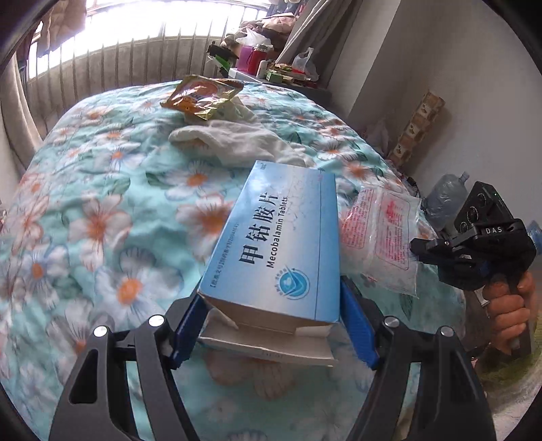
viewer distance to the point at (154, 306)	0.111 metres.
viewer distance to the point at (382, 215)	0.185 metres.
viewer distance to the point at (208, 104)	0.237 metres.
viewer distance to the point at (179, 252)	0.139 metres.
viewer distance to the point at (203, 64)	1.575 metres.
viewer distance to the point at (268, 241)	0.112 metres.
